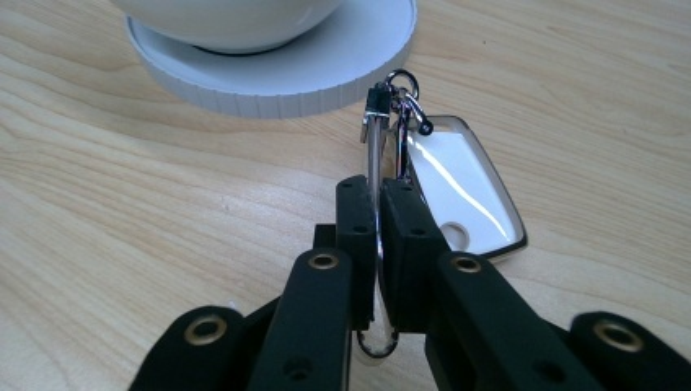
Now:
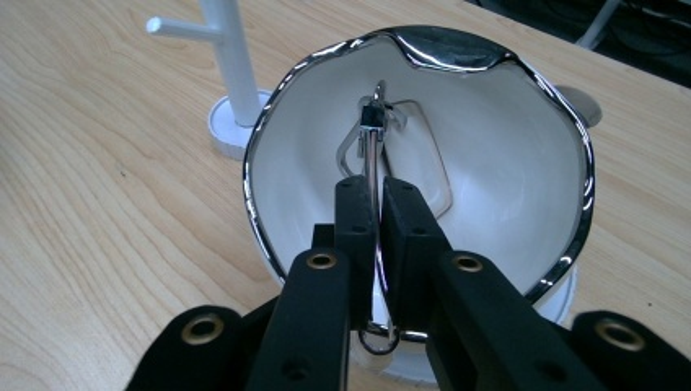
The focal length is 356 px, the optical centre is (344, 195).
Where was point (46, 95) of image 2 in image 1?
out of view
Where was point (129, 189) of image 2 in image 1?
out of view
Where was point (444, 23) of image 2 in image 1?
out of view
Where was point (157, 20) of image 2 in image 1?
out of view
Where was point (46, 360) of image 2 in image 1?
out of view
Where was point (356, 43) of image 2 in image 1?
out of view
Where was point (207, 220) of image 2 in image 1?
[45, 34]
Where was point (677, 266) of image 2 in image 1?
[504, 17]
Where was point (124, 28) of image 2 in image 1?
out of view
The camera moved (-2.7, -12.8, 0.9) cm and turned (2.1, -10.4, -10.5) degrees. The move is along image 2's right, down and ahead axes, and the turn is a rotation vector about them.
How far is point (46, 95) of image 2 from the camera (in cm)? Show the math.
In image 1: out of view, so can't triangulate
Depth ~ 29.1 cm
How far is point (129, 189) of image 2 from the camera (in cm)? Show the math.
In image 1: out of view, so can't triangulate
Depth ~ 23.8 cm
